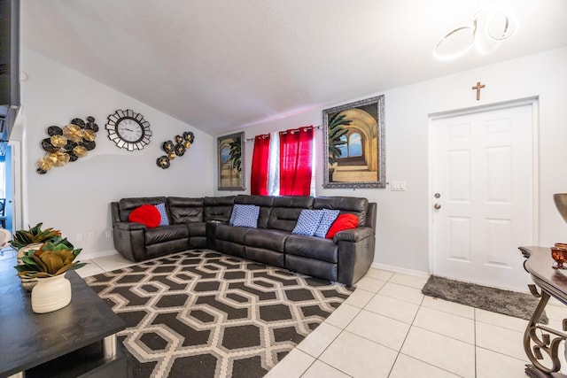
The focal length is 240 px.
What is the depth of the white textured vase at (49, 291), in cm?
109.1
